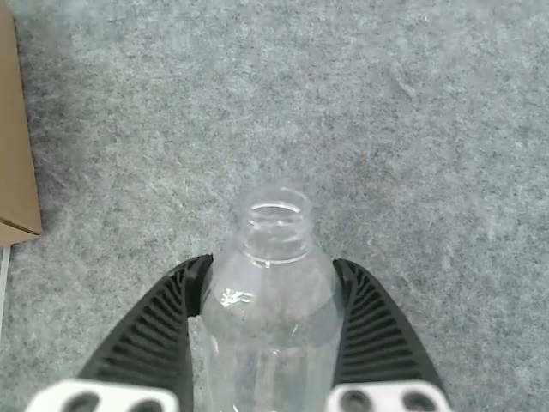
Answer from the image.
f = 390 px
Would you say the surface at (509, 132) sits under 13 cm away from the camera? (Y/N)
N
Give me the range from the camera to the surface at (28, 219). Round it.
Around 20 cm
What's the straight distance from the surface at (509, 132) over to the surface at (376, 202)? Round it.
Around 10 cm
